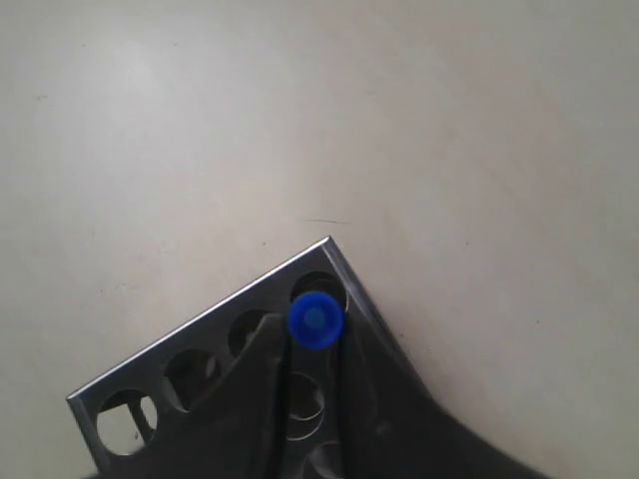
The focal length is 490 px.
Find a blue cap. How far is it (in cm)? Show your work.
Location: (316, 316)
Opposite edges: (315, 291), (315, 348)
Apparent size = 348 - 291 = 57 px
True size ≈ 1.2 cm
Distance = focal length · true size / apparent size = 490 · 1.2 / 57 = 10.3 cm
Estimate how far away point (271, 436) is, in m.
0.071
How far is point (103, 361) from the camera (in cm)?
26.1
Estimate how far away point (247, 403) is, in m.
0.078
